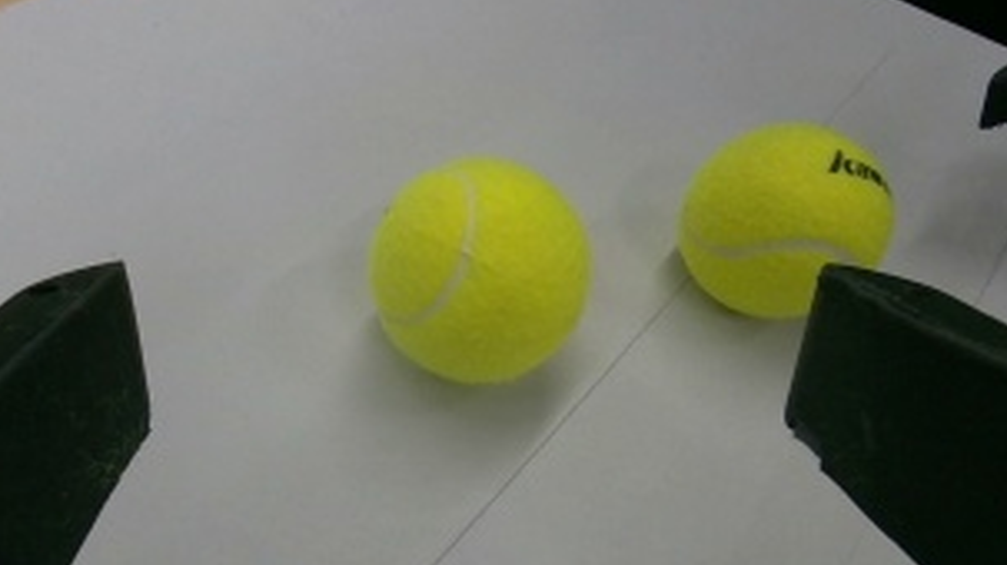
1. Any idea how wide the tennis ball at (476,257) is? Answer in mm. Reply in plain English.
I'd estimate 61 millimetres.
